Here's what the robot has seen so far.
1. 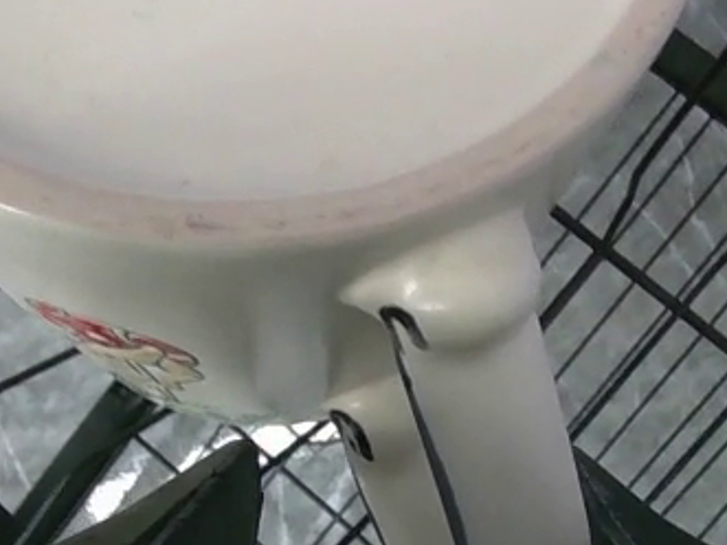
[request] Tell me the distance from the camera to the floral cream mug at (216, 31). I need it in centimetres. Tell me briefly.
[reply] About 8.2 centimetres from the camera.
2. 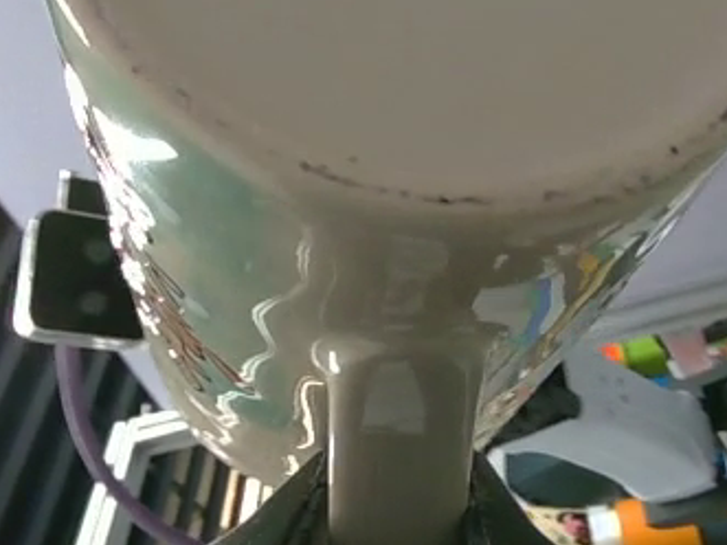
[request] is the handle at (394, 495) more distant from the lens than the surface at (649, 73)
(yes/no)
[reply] Yes.
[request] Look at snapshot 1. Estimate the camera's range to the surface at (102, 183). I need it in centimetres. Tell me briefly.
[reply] 7.6 centimetres or so.
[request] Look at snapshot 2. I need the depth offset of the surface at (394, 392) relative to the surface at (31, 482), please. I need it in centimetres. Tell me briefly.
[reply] Estimated -230.6 centimetres.
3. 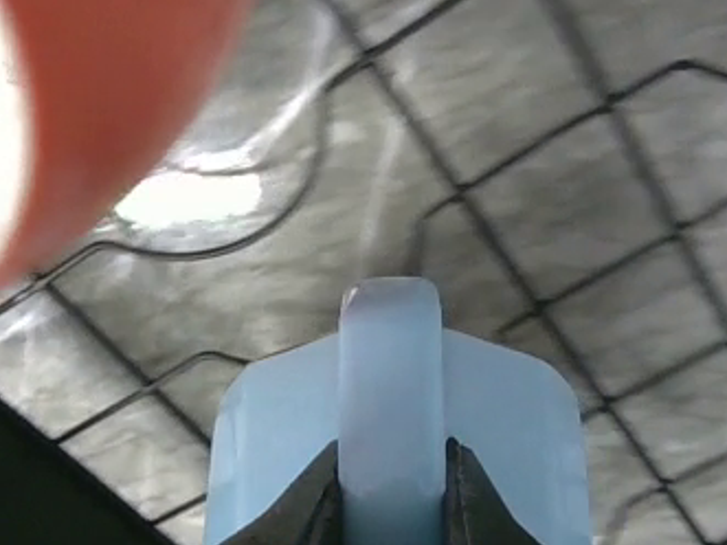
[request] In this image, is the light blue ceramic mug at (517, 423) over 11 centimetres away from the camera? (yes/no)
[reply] Yes.
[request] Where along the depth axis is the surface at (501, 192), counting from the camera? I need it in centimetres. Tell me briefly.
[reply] Close to 21.3 centimetres.
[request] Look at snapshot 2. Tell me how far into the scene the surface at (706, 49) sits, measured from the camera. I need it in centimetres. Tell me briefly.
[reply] Estimated at 7.8 centimetres.
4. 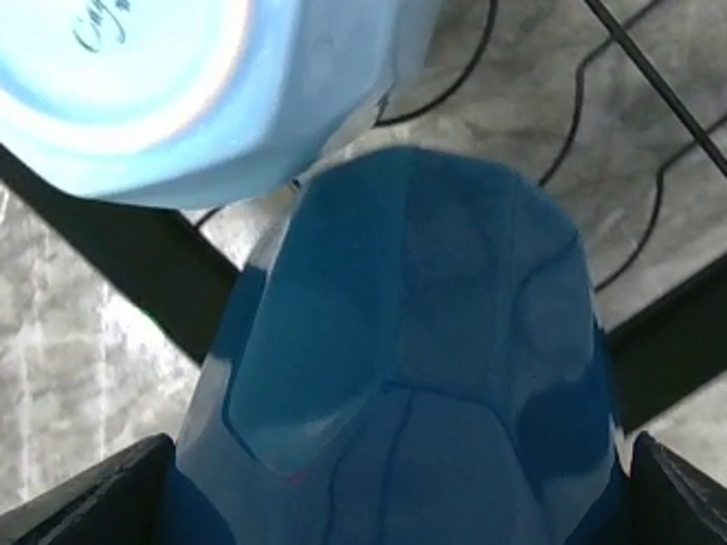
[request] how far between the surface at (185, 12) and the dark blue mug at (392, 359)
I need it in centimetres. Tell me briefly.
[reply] Approximately 5.5 centimetres.
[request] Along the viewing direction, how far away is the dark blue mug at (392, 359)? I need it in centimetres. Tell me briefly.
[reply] About 11.9 centimetres.
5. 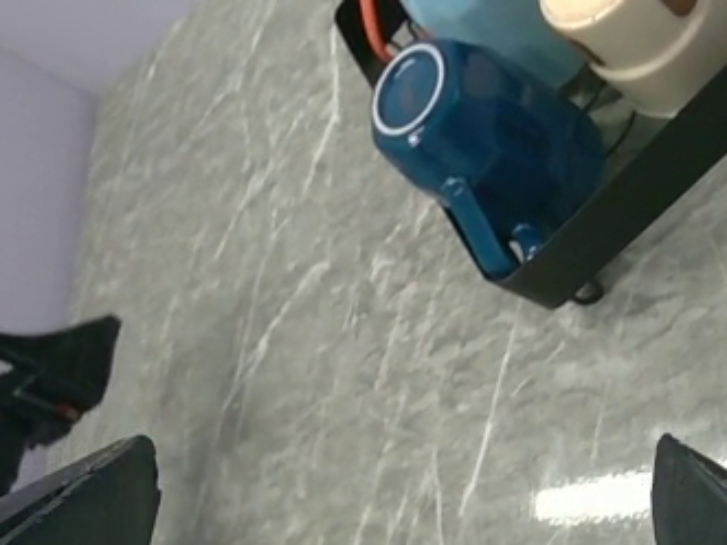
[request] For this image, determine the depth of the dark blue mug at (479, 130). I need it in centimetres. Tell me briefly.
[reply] 41.4 centimetres from the camera.
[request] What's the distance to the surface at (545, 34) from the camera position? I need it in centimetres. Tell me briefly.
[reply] Roughly 47.2 centimetres.
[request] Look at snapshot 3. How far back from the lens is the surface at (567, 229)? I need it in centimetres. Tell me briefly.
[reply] Depth: 21.9 centimetres.
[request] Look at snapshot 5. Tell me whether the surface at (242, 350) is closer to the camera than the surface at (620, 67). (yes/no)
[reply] No.
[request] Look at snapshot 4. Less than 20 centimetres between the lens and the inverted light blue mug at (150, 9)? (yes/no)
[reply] Yes.
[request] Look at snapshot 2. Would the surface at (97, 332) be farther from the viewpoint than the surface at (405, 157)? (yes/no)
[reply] Yes.
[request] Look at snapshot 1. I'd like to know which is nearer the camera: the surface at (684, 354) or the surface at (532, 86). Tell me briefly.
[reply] Closer: the surface at (532, 86)
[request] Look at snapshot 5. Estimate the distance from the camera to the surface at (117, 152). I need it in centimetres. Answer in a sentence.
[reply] Its depth is about 104.5 centimetres.
